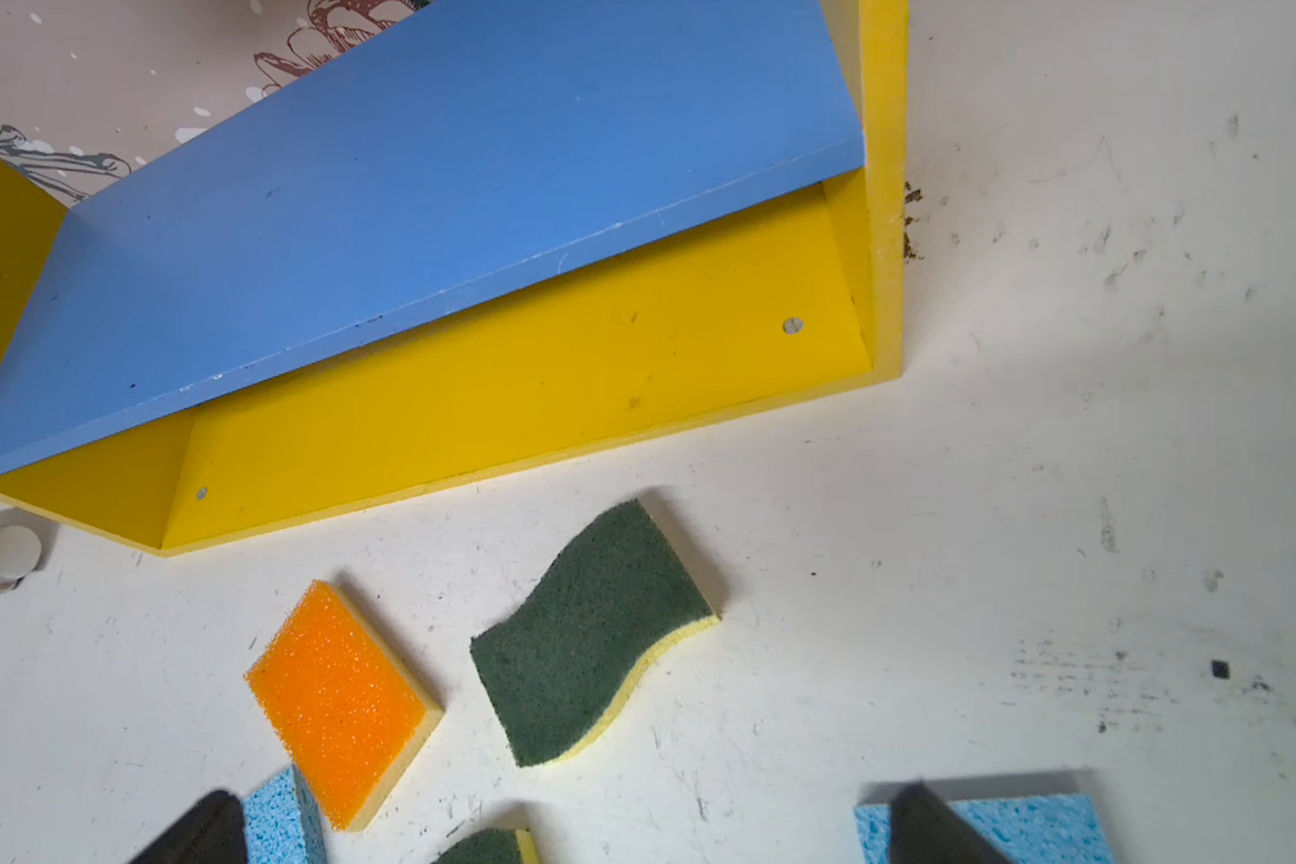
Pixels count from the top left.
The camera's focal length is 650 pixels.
Can I get the width of the green sponge at (616,599)?
A) 64mm
B) 42mm
C) 27mm
D) 99mm
A) 64mm
What depth would a depth sensor at the camera report for the green sponge at (616,599)?
A) 301mm
B) 168mm
A) 301mm
What length does the green sponge at (616,599) have?
A) 109mm
B) 193mm
A) 109mm
